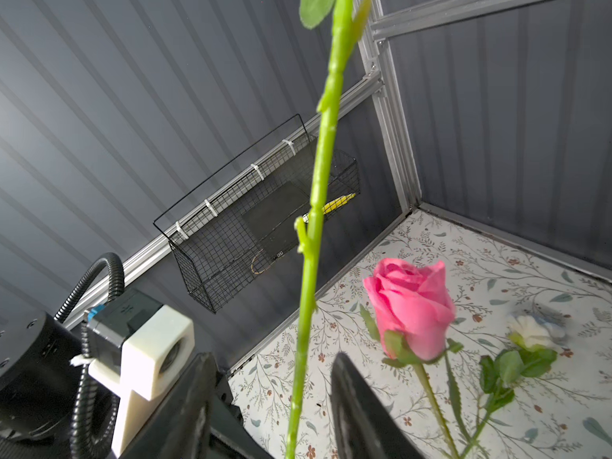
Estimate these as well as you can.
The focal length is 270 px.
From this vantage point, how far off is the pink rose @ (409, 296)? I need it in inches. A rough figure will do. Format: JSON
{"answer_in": 6}
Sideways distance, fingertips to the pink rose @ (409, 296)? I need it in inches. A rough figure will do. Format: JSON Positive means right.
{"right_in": 3}
